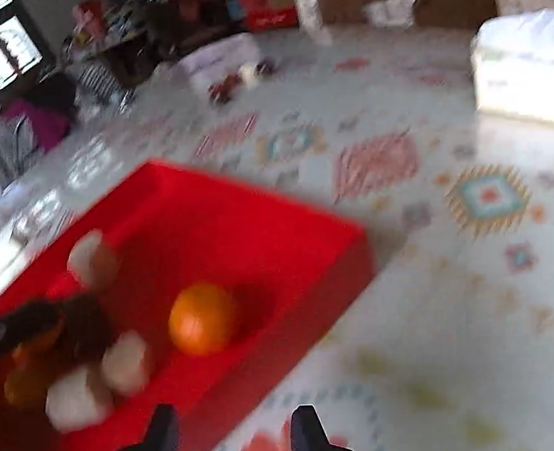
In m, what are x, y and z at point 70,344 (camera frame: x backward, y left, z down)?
(-0.212, 0.133, 0.072)

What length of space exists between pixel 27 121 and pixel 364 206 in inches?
42.87

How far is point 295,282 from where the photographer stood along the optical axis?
0.21 meters

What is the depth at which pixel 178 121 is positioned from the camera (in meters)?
0.50

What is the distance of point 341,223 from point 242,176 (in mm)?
156

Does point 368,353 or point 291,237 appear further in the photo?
point 291,237

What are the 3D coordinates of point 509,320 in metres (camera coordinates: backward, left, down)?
(-0.161, -0.117, 0.039)

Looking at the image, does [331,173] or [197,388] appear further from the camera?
[331,173]

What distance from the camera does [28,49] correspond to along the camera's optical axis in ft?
12.79

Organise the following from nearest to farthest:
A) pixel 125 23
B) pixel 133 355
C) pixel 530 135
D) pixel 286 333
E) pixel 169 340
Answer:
pixel 286 333, pixel 133 355, pixel 169 340, pixel 530 135, pixel 125 23

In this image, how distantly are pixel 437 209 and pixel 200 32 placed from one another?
11.789ft

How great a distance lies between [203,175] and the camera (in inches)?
10.77

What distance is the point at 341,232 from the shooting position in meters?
0.20

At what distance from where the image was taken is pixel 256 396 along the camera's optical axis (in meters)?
0.16

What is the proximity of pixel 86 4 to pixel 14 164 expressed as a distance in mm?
3654

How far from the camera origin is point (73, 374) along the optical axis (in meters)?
0.18

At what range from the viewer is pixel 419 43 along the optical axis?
498 mm

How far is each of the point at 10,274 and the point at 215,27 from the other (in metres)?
3.48

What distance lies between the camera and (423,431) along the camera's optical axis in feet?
0.44

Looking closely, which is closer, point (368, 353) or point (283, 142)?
point (368, 353)

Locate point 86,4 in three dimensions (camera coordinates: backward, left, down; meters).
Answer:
(-3.421, 1.954, -2.648)

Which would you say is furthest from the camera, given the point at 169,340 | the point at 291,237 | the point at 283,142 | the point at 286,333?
the point at 283,142

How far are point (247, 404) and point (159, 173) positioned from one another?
237mm
